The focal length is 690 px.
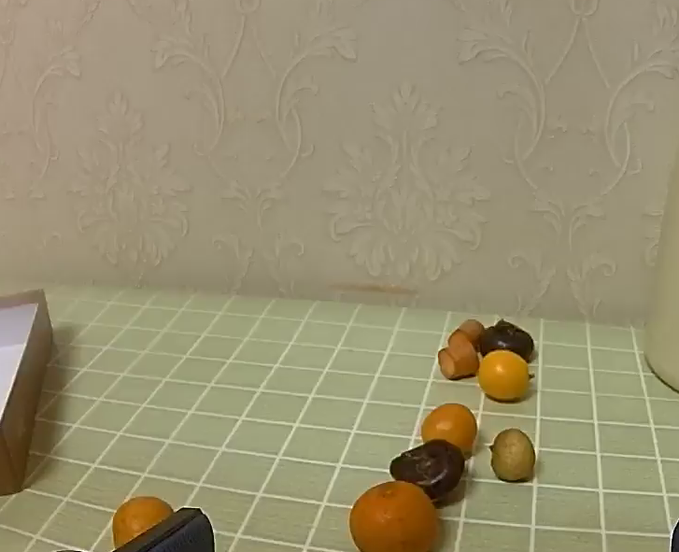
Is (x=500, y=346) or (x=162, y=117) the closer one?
(x=500, y=346)

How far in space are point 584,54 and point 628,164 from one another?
9.4cm

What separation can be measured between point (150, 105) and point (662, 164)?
0.44 meters

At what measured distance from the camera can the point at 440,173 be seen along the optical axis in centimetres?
56.0

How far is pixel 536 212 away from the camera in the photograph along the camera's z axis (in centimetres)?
55.0

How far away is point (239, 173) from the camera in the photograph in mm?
607

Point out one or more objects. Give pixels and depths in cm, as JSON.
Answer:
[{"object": "small green fruit", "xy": [512, 455], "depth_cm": 36.7}]

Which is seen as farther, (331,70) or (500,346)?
(331,70)

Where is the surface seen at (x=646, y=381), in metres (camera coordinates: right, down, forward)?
(0.219, 0.074, 0.463)

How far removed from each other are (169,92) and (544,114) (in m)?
0.32

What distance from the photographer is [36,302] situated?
0.55 m

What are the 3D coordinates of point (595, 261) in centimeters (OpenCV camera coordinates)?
(20.9, -1.5, 54.9)

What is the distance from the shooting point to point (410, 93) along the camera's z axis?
1.784 feet

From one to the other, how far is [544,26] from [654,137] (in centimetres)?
12.2

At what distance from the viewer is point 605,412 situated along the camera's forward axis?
0.43m

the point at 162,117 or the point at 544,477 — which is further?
the point at 162,117

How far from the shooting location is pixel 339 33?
21.24 inches

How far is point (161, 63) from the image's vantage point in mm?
588
